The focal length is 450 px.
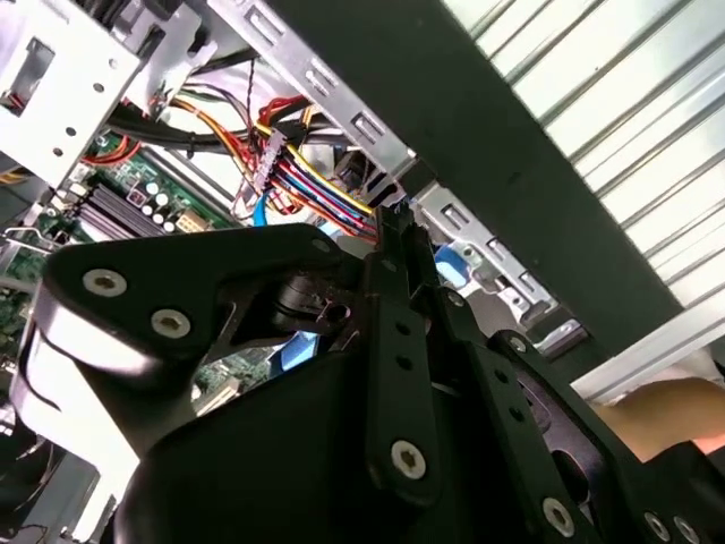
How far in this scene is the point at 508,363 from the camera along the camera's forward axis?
102 mm

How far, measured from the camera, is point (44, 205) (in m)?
0.32

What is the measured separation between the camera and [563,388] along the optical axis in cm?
11.1

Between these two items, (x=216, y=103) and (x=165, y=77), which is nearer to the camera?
(x=165, y=77)

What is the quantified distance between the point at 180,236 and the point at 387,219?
0.264ft

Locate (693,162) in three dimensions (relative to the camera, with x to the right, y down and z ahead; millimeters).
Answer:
(254, -82, 338)

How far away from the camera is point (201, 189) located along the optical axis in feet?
1.07

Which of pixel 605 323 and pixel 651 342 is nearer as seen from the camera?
pixel 605 323

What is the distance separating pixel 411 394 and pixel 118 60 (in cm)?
14.1

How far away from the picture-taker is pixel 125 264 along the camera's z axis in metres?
0.08

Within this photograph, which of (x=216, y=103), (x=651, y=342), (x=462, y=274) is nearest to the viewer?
(x=462, y=274)

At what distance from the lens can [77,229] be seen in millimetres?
332

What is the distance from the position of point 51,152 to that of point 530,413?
17.4 centimetres

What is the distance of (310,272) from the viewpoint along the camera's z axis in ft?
0.35

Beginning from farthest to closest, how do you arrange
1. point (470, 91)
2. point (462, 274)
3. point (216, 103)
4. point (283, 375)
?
point (216, 103)
point (462, 274)
point (470, 91)
point (283, 375)

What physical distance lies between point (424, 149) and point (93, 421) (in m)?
0.12

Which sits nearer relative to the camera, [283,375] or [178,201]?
[283,375]

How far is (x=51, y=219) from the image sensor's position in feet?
1.07

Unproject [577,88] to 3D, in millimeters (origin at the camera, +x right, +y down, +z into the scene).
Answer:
(150, -126, 309)

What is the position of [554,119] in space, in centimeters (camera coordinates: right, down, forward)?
(13.9, -10.8, 32.1)

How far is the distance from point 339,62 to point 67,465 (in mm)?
397

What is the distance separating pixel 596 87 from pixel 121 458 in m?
0.35

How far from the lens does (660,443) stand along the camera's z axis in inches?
17.14
